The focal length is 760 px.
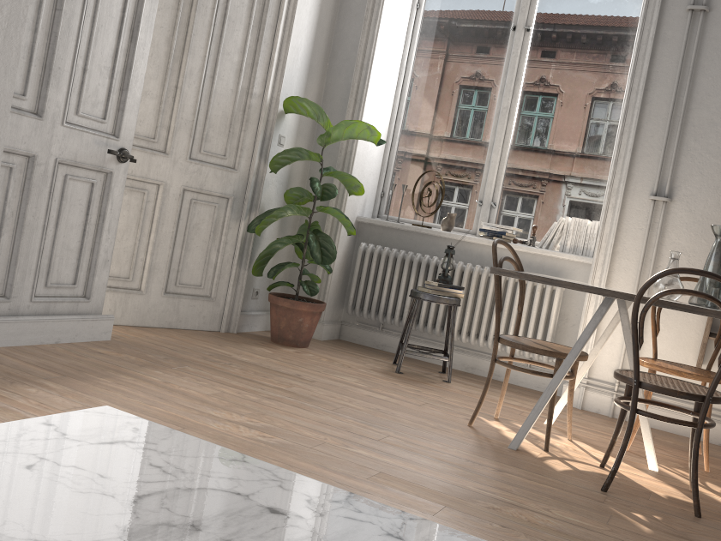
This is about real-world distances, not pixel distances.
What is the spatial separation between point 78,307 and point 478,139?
3101 millimetres

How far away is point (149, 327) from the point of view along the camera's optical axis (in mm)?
4721

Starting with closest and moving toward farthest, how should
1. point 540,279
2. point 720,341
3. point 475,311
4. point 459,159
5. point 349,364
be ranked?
point 540,279 < point 720,341 < point 349,364 < point 475,311 < point 459,159

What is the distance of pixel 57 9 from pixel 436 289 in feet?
8.78

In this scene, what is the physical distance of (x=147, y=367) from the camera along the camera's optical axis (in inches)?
144

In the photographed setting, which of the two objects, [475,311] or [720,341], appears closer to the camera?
[720,341]

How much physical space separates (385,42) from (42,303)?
3.12m

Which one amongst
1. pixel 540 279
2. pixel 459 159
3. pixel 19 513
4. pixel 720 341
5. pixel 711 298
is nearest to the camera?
pixel 19 513

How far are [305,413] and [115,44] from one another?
6.88 ft

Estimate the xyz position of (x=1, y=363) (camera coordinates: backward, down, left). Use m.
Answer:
(-3.21, 0.39, 1.50)

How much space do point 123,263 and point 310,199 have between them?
1.37m

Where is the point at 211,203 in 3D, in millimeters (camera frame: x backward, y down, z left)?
(-4885, -430, 957)

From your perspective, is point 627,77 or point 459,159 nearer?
point 627,77

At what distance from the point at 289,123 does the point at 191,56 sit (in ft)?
2.98

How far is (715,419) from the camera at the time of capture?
4404 millimetres

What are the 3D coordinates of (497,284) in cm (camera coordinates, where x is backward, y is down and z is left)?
(-363, 7, -66)

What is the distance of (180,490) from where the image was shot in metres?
1.13

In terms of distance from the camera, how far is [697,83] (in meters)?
4.51

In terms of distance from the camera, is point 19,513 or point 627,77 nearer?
point 19,513

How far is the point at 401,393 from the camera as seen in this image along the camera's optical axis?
4147mm

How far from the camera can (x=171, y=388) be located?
3.33 meters

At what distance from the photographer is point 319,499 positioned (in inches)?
47.3

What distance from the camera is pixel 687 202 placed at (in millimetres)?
4508
